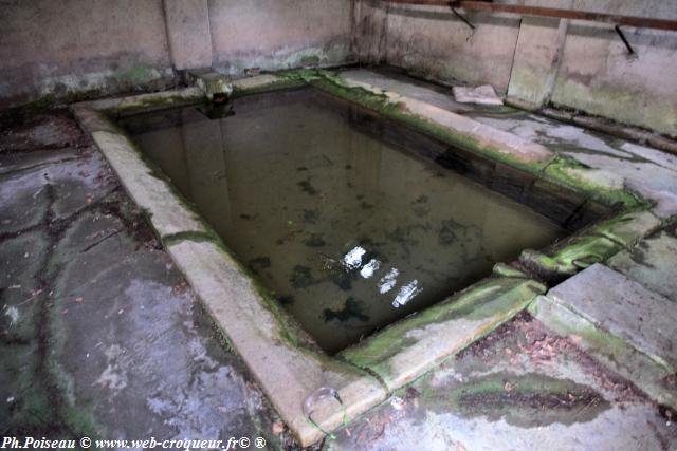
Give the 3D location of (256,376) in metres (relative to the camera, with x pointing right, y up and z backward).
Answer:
(-0.34, -0.63, -1.77)

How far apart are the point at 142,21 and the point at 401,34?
3.76 metres

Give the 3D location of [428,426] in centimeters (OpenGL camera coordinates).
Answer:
(35, -79, -167)

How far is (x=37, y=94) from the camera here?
5.09 m

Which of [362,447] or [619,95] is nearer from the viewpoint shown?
[362,447]

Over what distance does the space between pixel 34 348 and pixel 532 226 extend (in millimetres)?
3291

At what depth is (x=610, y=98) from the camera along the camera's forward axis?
4512 millimetres

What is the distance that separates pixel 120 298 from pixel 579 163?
3625 mm

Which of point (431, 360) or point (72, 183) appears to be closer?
point (431, 360)

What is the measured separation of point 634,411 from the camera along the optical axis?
1738 millimetres

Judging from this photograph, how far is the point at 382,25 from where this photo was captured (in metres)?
7.03

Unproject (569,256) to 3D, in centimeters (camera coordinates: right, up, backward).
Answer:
(136, -18, -251)

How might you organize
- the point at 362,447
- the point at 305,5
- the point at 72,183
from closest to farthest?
the point at 362,447 → the point at 72,183 → the point at 305,5

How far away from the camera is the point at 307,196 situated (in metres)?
3.71

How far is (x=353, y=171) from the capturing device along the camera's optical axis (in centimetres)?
413

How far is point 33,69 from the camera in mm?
4973

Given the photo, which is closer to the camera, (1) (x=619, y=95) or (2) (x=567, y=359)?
(2) (x=567, y=359)

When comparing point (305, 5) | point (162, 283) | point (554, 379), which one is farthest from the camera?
point (305, 5)

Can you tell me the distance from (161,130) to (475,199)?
3.57 metres

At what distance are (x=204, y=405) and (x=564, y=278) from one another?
6.57 feet

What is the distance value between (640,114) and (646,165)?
0.97m

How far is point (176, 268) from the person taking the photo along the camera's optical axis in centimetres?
243

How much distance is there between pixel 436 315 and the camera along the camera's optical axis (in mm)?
2148
